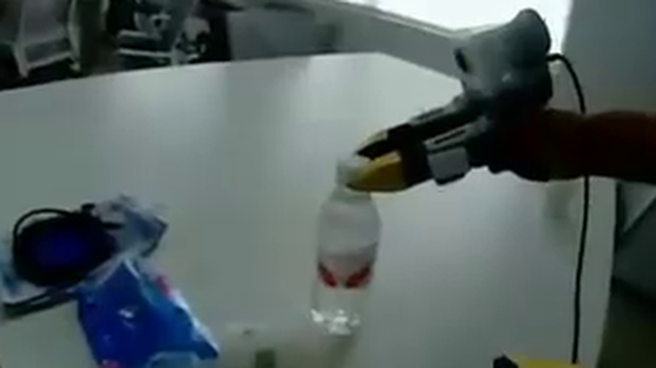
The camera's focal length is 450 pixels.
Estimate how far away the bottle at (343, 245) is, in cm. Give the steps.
Actual size ≈ 5.1 cm
Endpoints: (318, 244), (377, 248)
Size in the image = √((377 − 318)² + (248 − 244)²) = 59 px
Depth = focal length × actual size ÷ size in the image = 450 × 5.1 ÷ 59 = 38.9 cm
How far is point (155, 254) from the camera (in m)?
0.481
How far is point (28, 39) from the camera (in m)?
2.357
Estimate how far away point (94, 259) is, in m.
0.441
